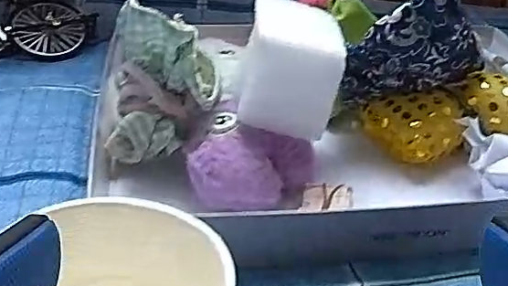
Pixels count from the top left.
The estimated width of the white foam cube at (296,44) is 2.0 in.
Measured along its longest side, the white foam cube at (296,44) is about 2.9 in.
